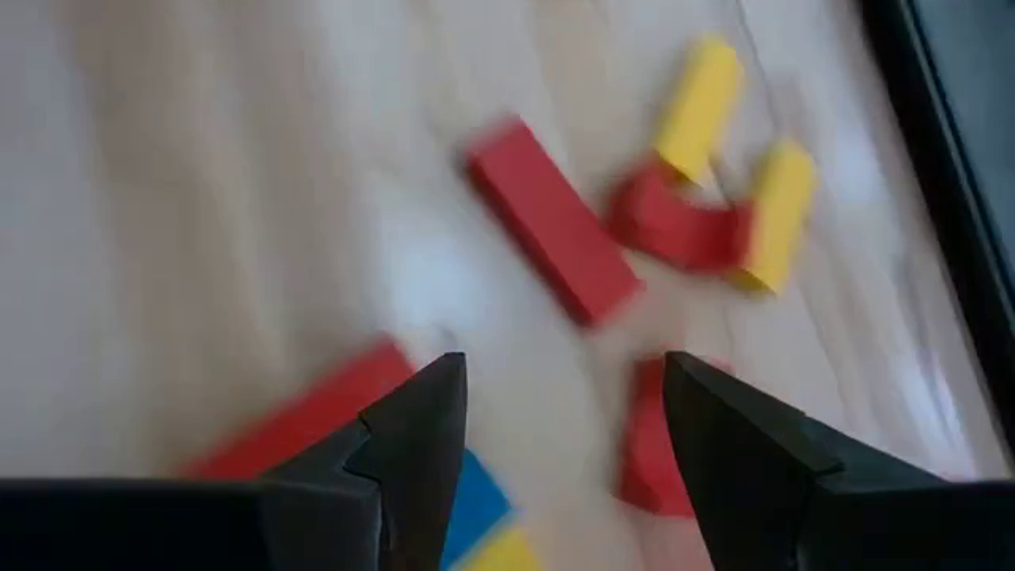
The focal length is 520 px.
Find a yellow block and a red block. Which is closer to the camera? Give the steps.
Yellow block: at (695, 119), depth ≈ 23.7 cm
Red block: at (551, 222), depth ≈ 20.7 cm
Depths: 20.7 < 23.7
Closer to the camera: red block
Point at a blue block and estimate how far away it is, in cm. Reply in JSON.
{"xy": [481, 506], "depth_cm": 18.0}
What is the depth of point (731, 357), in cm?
24.2
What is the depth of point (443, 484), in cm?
8.7
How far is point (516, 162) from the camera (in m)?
0.21
